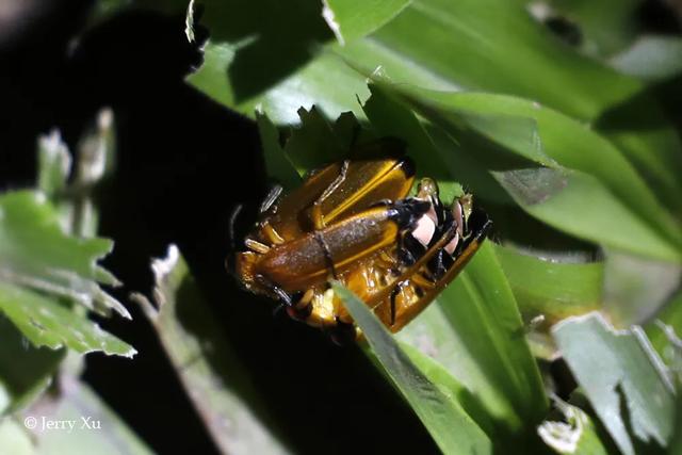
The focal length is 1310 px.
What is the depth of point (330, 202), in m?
0.061
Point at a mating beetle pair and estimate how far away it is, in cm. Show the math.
Pixel: (359, 243)
Endpoints: (236, 262), (489, 224)
Size in pixels = √((489 - 236)² + (262 - 224)²) = 256 px
Actual size ≈ 1.2 cm
Distance from the camera = focal length × actual size / size in pixels = 1310 × 1.2 / 256 = 6.1 cm
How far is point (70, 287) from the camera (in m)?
0.067
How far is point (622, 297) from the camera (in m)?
0.066
